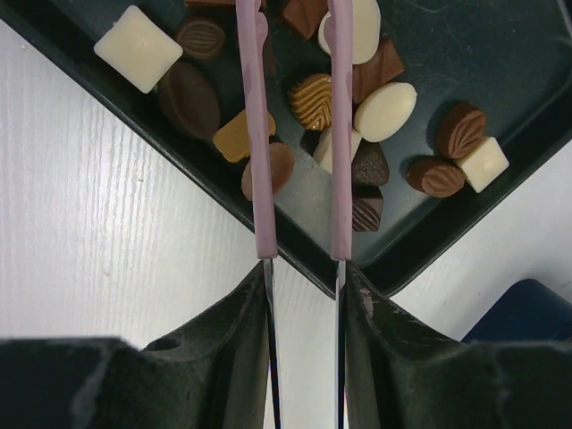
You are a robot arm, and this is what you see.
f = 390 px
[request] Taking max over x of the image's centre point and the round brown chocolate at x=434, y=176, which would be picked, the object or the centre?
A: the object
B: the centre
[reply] A: the object
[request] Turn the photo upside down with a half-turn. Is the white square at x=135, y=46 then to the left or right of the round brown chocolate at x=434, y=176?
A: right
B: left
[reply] A: right
